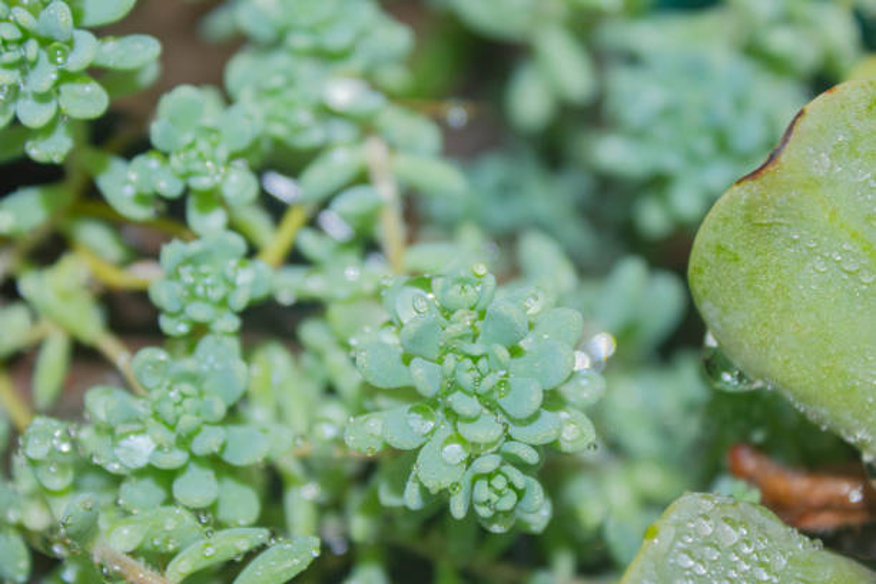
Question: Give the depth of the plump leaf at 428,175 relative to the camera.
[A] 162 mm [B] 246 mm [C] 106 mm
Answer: A

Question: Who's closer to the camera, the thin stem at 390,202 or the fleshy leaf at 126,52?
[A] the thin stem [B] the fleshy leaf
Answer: B

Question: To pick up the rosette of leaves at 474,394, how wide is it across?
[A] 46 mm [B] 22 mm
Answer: B

